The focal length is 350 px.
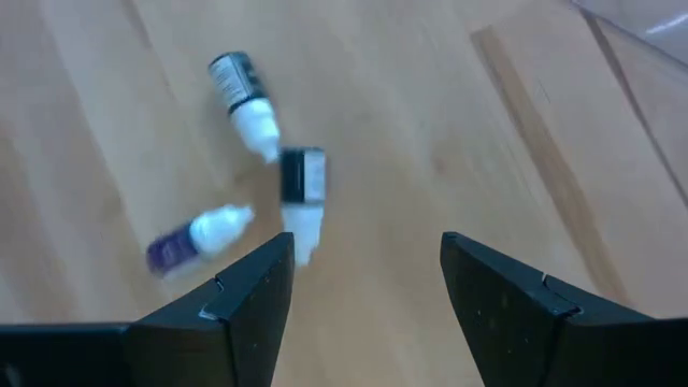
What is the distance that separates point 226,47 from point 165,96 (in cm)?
3.8

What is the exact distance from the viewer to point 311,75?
0.16m

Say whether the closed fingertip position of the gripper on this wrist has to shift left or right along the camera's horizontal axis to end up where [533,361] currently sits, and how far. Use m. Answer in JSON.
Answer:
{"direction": "right", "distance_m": 0.025}

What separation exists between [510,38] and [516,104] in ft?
0.09

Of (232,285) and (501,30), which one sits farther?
(501,30)

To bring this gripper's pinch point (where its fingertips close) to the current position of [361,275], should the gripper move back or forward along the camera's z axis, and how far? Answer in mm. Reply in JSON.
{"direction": "forward", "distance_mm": 44}

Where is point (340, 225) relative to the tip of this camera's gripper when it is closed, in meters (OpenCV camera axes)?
(-0.012, -0.004, 0.045)

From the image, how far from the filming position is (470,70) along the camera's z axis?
5.79 inches

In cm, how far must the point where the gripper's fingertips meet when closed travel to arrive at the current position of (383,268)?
4.6

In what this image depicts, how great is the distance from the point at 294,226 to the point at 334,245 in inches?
0.80

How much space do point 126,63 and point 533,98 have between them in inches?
7.40

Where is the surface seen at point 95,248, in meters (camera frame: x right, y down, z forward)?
(-0.122, 0.028, 0.171)

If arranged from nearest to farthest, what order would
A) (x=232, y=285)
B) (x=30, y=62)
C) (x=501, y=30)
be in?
(x=232, y=285), (x=501, y=30), (x=30, y=62)

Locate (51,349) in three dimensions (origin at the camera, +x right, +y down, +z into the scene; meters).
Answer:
(-0.028, 0.015, 0.034)

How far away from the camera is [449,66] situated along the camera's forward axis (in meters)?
0.15

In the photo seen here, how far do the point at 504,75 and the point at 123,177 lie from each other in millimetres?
181

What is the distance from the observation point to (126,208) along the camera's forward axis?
0.554ft

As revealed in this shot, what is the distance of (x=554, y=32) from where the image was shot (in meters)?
0.14

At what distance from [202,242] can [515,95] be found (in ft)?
0.48

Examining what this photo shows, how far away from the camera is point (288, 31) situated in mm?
158

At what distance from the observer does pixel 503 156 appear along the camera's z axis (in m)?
0.14

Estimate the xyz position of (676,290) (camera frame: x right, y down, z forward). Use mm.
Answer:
(131, 39, 136)

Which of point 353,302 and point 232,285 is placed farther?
point 353,302

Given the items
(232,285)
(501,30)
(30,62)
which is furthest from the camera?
(30,62)

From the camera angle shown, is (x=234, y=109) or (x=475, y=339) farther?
(x=234, y=109)

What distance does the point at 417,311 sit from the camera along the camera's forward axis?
5.89 inches

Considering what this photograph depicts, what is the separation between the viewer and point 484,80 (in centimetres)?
14.6
